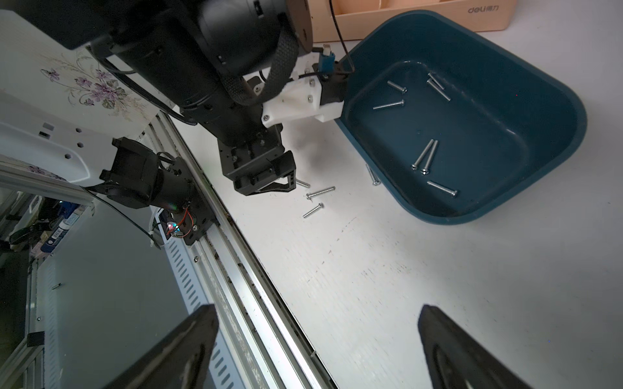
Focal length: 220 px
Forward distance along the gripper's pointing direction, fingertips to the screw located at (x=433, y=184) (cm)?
Estimated 17.8 cm.
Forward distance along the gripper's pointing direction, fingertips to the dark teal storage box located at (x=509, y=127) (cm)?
Estimated 19.2 cm.
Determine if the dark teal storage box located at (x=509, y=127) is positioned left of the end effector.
no
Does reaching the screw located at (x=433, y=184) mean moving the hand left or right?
Right, no doubt.
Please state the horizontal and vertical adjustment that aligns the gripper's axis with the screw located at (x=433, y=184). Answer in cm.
The alignment correction needed for the screw located at (x=433, y=184) in the gripper frame is 14.3 cm to the right and 2.0 cm down.
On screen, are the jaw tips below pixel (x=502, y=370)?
No.
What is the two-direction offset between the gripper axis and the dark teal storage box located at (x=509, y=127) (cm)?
It's 22.2 cm to the right and 3.9 cm up.
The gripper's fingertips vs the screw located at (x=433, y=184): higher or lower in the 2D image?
In the 2D image, the gripper's fingertips appear lower than the screw located at (x=433, y=184).
